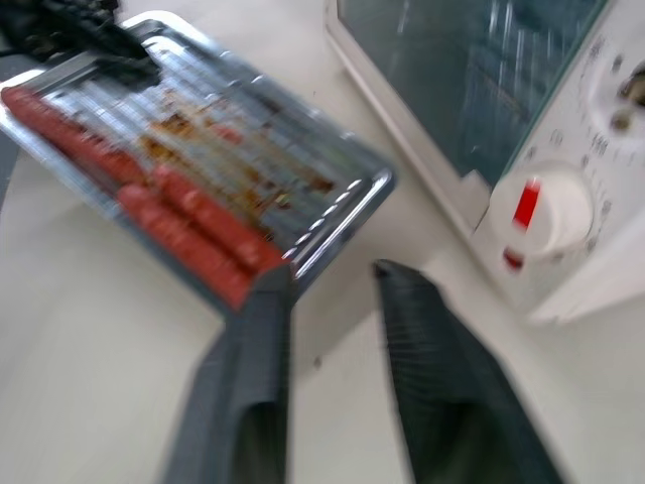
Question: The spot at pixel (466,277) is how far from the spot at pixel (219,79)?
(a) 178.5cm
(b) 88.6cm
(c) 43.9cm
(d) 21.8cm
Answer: d

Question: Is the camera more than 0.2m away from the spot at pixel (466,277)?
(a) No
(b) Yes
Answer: b

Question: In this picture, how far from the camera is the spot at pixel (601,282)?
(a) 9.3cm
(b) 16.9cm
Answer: b

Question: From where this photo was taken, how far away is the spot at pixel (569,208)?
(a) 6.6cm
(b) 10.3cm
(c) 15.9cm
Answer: c

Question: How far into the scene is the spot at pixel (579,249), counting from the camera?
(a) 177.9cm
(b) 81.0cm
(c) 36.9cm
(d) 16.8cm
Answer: d

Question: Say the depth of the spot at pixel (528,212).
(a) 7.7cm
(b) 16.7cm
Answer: b

